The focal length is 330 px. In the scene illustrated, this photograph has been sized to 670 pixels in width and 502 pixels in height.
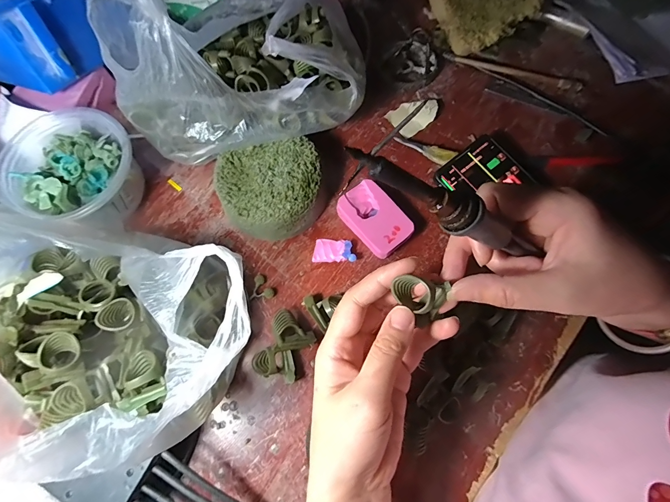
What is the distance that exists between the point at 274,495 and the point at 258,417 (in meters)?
0.059

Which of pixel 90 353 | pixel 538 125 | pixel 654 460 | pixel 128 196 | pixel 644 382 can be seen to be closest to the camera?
pixel 654 460

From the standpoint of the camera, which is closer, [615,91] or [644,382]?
[644,382]

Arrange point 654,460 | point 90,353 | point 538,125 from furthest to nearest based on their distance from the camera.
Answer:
1. point 538,125
2. point 90,353
3. point 654,460

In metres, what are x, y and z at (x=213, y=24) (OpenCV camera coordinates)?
(-0.100, -0.187, 0.273)

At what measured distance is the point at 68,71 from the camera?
0.331 m

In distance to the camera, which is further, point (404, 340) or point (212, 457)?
point (212, 457)

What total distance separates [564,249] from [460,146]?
0.202 meters

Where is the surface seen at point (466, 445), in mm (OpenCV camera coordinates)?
(110, 162, 275)

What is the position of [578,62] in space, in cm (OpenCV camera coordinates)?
(28.1, -21.8, 38.2)

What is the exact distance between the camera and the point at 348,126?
1.221ft

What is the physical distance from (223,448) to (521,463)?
0.231 metres

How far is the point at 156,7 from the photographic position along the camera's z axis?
19.3 centimetres

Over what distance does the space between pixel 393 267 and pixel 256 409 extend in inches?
7.21

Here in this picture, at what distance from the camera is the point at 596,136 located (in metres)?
0.349

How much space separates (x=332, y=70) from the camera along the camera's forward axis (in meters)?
0.278

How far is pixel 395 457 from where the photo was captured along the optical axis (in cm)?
21.3

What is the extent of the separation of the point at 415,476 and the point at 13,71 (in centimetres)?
52.9

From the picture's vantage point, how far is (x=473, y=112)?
36.9 cm

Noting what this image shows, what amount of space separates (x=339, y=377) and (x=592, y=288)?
0.152 m

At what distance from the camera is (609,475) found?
0.185 metres

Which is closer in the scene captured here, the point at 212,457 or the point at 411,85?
the point at 212,457

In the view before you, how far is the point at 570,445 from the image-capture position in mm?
209
